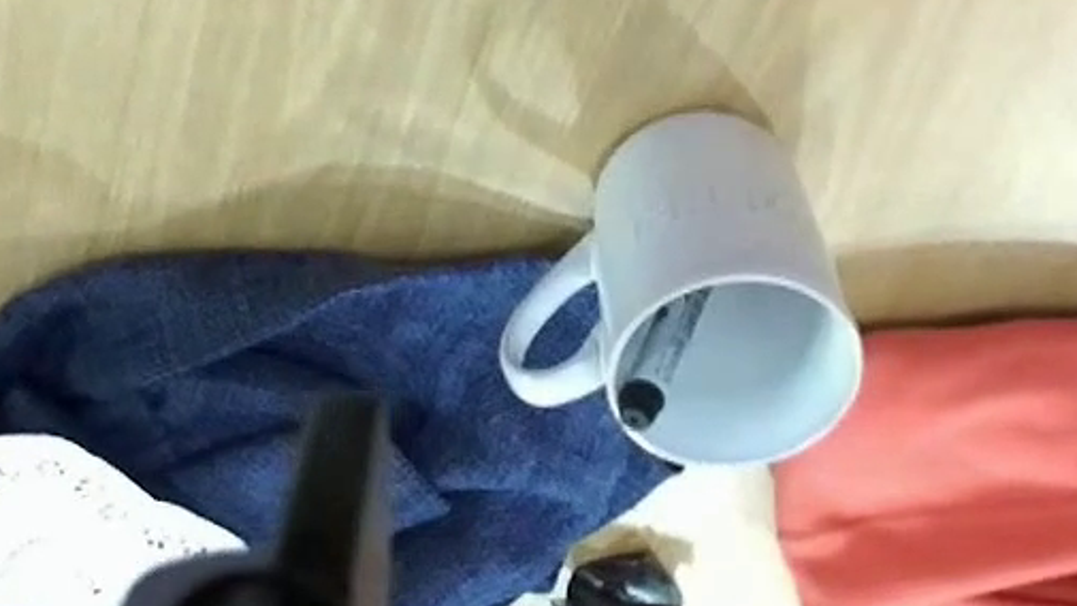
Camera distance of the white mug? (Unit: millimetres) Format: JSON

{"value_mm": 609}

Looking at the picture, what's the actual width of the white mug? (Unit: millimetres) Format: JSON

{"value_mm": 114}

